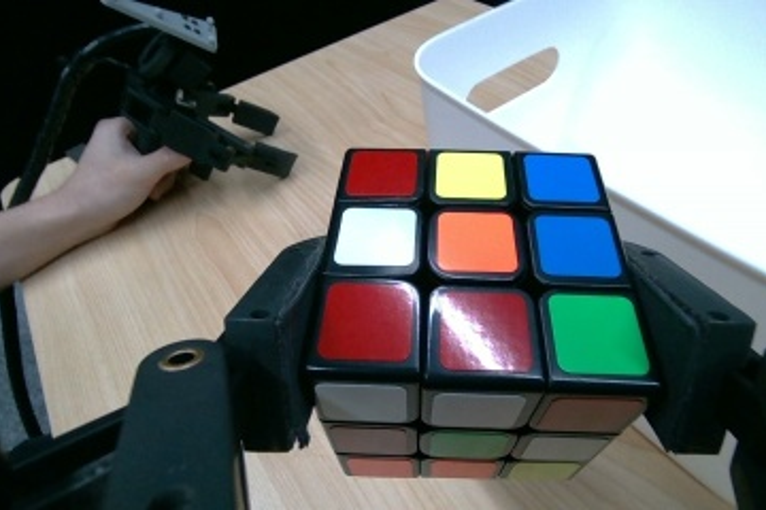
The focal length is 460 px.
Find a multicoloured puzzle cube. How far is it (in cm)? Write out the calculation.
Position in the image: (481, 372)
Edge pixels: (321, 311), (642, 317)
Size in pixels = sqrt((642 - 321)^2 + (317 - 311)^2) = 321 px
True size: about 5.7 cm
Depth = focal length * true size / size in pixels = 460 * 5.7 / 321 = 8.2 cm
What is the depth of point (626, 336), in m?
0.08
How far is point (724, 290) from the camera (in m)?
0.14
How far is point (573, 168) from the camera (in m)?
0.10
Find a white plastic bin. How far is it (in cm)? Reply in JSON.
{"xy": [715, 94], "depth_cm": 28.2}
